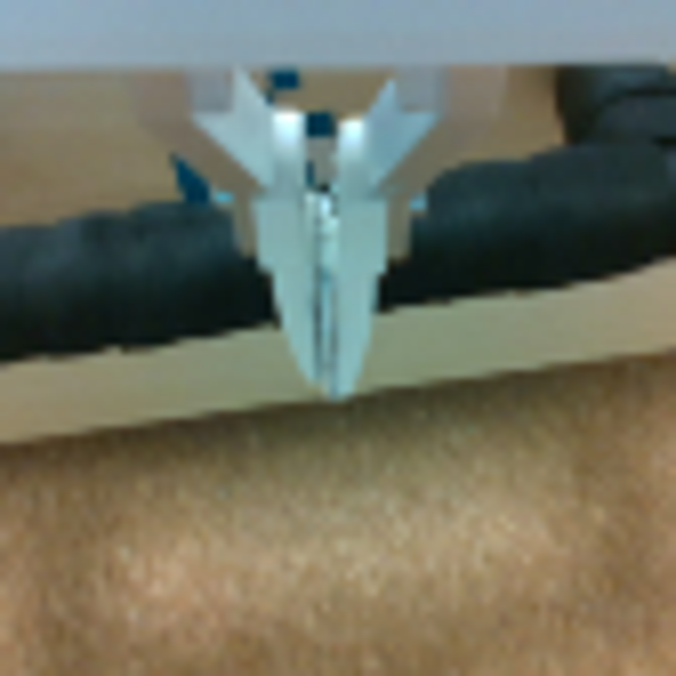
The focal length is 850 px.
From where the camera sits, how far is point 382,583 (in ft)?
0.987

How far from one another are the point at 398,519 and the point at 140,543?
97 mm

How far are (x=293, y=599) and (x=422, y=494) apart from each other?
62mm

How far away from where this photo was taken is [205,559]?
31.4 centimetres

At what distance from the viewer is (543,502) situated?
31.6 cm

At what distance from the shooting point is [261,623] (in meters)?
0.295

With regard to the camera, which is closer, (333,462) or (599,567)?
(599,567)

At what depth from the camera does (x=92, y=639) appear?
0.974 feet

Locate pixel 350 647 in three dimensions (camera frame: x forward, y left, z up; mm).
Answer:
(286, -1, -104)

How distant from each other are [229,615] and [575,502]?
0.132 metres

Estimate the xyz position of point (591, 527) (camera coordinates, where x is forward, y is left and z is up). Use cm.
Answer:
(30.8, -8.9, -6.8)

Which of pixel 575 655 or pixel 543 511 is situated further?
pixel 543 511

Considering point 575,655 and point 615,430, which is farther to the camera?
point 615,430

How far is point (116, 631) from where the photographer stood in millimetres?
298

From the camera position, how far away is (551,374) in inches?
13.94

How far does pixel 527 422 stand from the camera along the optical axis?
340 mm
